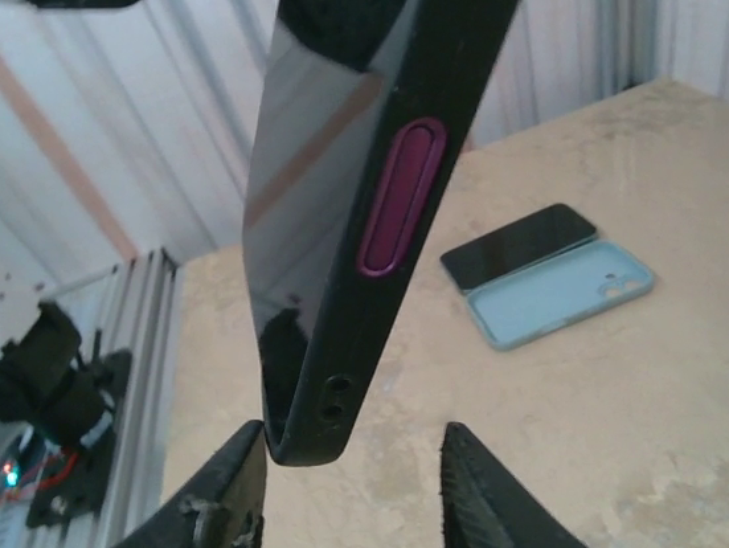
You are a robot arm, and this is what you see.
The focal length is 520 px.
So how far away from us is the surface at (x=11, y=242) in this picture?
72.4 cm.

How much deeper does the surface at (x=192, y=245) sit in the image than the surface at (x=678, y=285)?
34.1 cm.

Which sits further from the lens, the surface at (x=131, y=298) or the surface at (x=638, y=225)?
The surface at (x=131, y=298).

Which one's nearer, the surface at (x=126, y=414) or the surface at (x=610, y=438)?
The surface at (x=610, y=438).

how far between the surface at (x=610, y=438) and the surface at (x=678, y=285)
16.3 cm.

